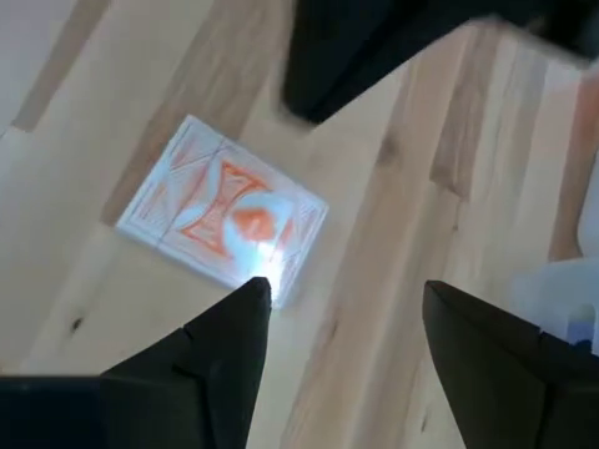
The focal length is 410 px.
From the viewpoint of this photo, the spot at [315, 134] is 25.7 cm away.
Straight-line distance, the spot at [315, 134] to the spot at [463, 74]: 14.5 cm.
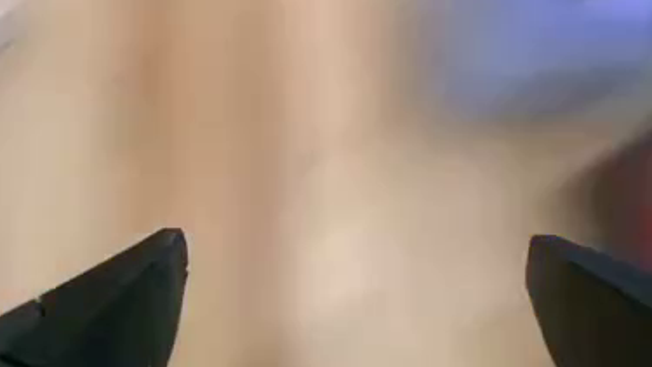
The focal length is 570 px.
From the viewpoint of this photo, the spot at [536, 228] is 27.4 cm away.
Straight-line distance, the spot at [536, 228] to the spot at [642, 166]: 6.1 cm.
